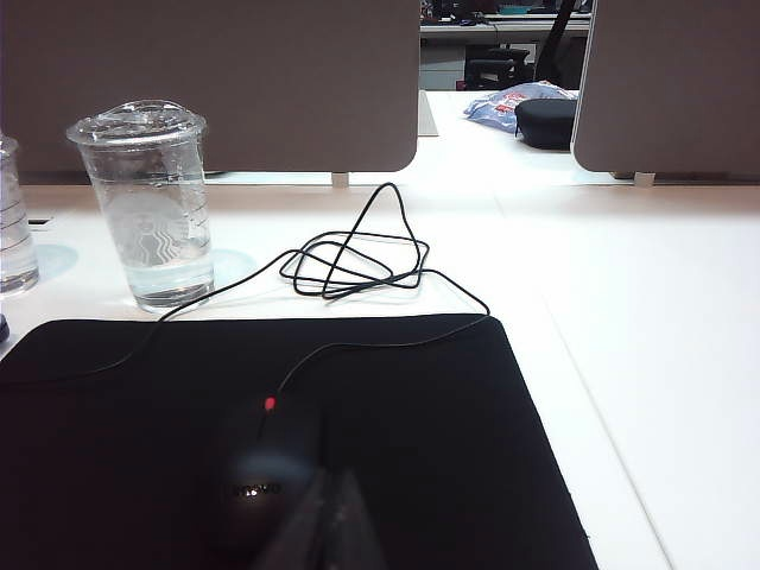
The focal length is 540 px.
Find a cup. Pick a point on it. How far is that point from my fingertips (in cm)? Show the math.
Where the fingertips would meet: pixel (336, 493), depth ~ 9.6 cm
Cup: pixel (140, 147), depth ~ 37.6 cm
Ahead = object depth - fingertip depth = 37.6 - 9.6 = 28.0 cm
Right of the fingertips ~ -16.1 cm
Down from the fingertips ~ -13.1 cm
Distance = sqrt(ahead**2 + right**2 + down**2) = sqrt(28.0**2 + (-16.1)**2 + (-13.1)**2) = 34.9 cm
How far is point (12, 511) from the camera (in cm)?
26.8
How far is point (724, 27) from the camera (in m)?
0.620
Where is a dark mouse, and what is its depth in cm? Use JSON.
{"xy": [265, 462], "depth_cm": 26.2}
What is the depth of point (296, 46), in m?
0.641
